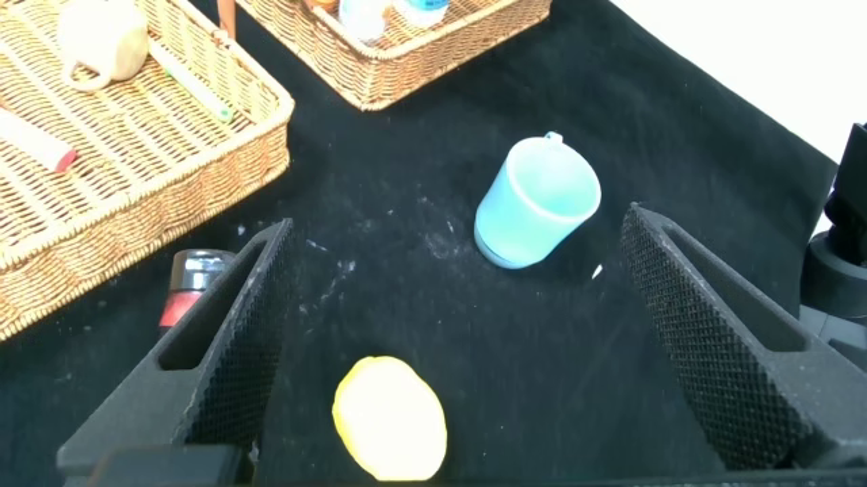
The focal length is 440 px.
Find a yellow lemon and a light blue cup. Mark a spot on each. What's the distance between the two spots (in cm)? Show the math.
Yellow lemon: at (389, 418), depth ≈ 25.2 cm
Light blue cup: at (534, 229), depth ≈ 33.7 cm
Offset in the image plane ≈ 15.3 cm
Depth offset = 33.7 − 25.2 = 8.5 cm
Distance = √(offset in the image plane² + depth offset²) = √(15.3² + 8.5²) = 17.5 cm
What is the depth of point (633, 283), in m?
0.42
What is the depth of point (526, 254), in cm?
37.0
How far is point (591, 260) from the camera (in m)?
0.42
